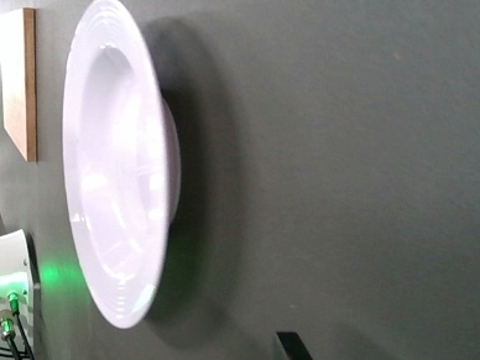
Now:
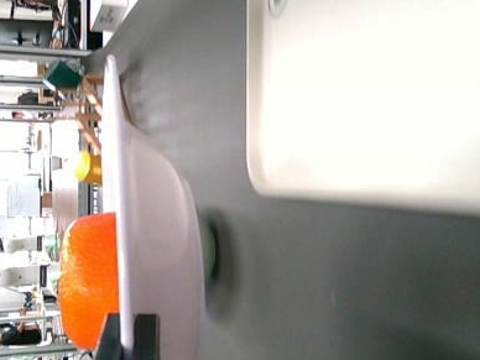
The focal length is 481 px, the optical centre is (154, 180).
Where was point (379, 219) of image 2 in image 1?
out of view
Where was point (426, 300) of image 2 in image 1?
out of view
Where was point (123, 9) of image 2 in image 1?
out of view
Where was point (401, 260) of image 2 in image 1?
out of view
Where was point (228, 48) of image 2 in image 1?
out of view
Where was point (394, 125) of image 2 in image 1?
out of view
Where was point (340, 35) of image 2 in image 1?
out of view
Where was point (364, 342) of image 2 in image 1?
out of view
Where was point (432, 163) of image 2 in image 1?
out of view
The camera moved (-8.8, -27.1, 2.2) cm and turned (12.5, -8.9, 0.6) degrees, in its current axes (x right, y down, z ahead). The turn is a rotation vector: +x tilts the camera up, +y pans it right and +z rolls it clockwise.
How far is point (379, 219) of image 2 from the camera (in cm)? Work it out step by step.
Same point in image 1: out of view, so can't triangulate
Depth by eye ~ 29.5 cm
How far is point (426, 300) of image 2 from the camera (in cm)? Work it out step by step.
Same point in image 1: out of view, so can't triangulate
Depth by eye ~ 26.0 cm
